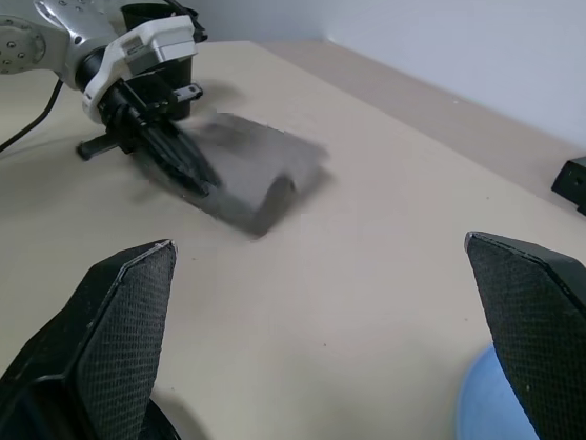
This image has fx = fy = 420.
The distance between the camera and the spot at column 261, row 252 comes out to 320 mm.
For the spot at column 152, row 124 versus the spot at column 104, row 414, the deeper object is the spot at column 152, row 124.
The image puts the spot at column 346, row 390 at a depth of 233 mm.
In the depth comparison of the spot at column 476, row 239 and the spot at column 583, row 426, the closer one is the spot at column 583, row 426.
As the crow flies, the spot at column 346, row 390 to the spot at column 583, row 426 is 183 mm.
The camera depth at the spot at column 107, row 96 is 337 mm.
